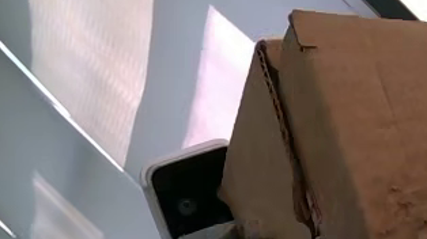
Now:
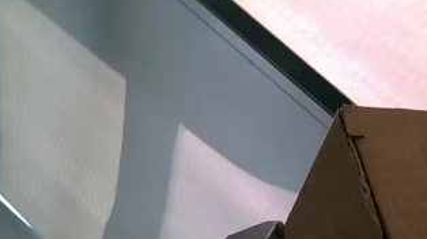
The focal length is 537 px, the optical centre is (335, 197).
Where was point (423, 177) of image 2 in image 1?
moved
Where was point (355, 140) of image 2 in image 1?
moved
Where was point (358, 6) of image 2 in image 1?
out of view
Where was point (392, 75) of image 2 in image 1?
out of view
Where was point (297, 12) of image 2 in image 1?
out of view
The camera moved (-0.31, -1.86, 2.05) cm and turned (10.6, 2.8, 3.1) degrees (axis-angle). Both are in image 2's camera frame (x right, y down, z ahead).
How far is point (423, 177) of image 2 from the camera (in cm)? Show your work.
Same point in image 1: it moved, so can't triangulate
Depth by eye ≈ 11.2 cm
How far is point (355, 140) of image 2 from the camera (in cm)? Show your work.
Same point in image 1: it moved, so can't triangulate
Depth by eye ≈ 11.4 cm
